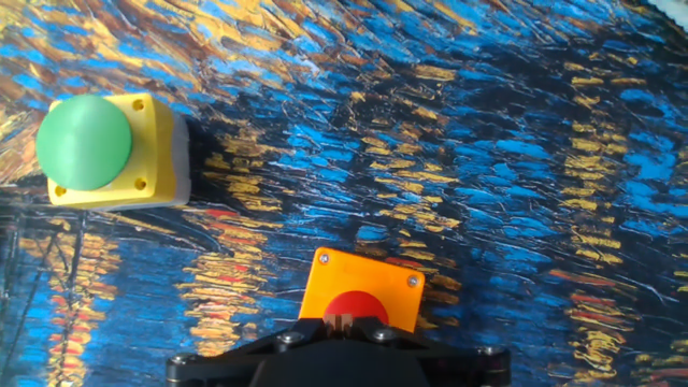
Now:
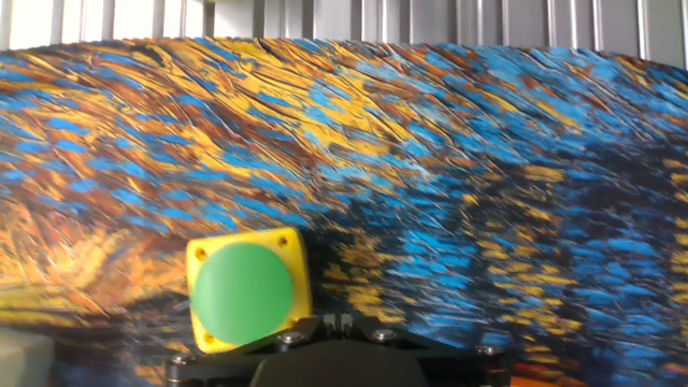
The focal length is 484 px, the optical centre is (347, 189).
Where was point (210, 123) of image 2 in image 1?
[109, 15]
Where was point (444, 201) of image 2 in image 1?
[332, 97]
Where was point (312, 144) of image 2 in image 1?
[205, 37]
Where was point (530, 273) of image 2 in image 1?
[412, 170]
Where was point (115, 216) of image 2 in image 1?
[15, 99]
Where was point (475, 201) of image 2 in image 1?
[363, 98]
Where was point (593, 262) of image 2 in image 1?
[479, 162]
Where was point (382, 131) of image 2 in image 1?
[275, 27]
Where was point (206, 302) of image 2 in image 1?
[48, 147]
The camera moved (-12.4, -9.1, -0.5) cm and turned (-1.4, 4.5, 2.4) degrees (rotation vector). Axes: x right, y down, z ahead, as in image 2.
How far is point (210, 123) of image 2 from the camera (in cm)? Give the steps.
Match in image 1: (109, 15)
Lens distortion: small
With the camera's turn undone = (109, 15) rotated by (1.4, -4.5, -2.4) degrees = (49, 5)
Shift in x = 49 − 210 = -161 px
Pixels from centre = 49 − 347 = -298 px
Depth = (focal length × move right − pixels from centre × move ahead) / shift = (484 × (-12.4) − (-298) × (-0.5)) / (-161) = (-6001.6 − 149) / (-161) = -6150.6 / (-161) = 38.2 cm
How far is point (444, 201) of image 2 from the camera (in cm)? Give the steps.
Match in image 1: (332, 97)
Lens distortion: small
With the camera's turn undone = (332, 97) rotated by (1.4, -4.5, -2.4) degrees = (289, 86)
Shift in x = 289 − 444 = -155 px
Pixels from centre = 289 − 347 = -58 px
Depth = (focal length × move right − pixels from centre × move ahead) / shift = (484 × (-12.4) − (-58) × (-0.5)) / (-155) = (-6001.6 − 29) / (-155) = -6030.6 / (-155) = 38.9 cm
